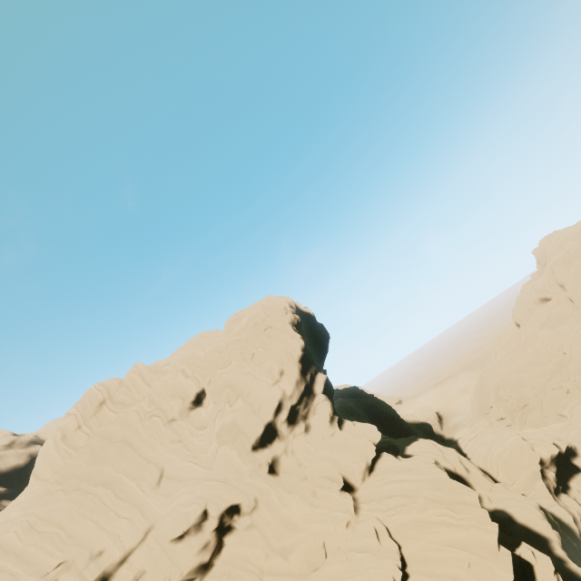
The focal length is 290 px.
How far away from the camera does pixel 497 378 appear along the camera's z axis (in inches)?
2498

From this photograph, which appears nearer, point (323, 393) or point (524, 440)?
point (323, 393)

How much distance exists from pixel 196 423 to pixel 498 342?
71067 millimetres

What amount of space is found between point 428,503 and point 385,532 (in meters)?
3.67

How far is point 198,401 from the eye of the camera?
32312 mm

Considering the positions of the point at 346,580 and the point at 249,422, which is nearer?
the point at 346,580

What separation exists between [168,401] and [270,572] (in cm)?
1822

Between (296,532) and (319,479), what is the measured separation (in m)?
3.86

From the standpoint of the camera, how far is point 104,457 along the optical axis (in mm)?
28922

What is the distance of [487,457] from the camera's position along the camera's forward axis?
3872 centimetres

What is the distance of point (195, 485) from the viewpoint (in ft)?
81.4

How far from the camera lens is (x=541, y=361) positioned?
2382 inches

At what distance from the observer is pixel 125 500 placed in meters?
25.0

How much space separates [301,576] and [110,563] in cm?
1403

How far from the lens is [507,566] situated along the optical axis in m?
16.5

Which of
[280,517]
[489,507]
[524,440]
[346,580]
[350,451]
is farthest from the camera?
[524,440]

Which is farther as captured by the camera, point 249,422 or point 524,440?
point 524,440

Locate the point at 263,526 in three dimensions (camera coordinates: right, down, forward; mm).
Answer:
(-2073, 18304, 22484)

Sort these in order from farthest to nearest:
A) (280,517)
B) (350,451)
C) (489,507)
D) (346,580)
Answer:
(489,507)
(350,451)
(280,517)
(346,580)

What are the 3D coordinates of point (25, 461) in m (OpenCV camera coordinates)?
(-68.72, 44.44, 75.44)

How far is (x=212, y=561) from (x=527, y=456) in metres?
37.5

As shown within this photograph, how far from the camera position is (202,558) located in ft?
71.5

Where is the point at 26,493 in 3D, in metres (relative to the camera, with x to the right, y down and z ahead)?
(-25.86, 19.89, 28.48)
